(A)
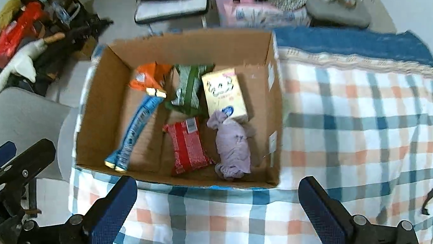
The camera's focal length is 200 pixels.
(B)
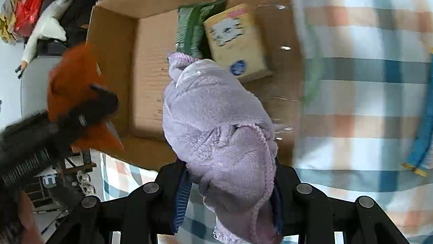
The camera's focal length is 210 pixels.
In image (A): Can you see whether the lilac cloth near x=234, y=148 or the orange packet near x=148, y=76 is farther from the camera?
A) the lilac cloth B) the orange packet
B)
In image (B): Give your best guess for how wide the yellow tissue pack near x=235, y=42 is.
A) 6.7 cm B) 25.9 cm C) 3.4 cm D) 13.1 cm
A)
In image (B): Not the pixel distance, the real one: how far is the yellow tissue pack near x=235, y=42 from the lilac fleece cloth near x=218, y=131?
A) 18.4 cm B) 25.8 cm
A)
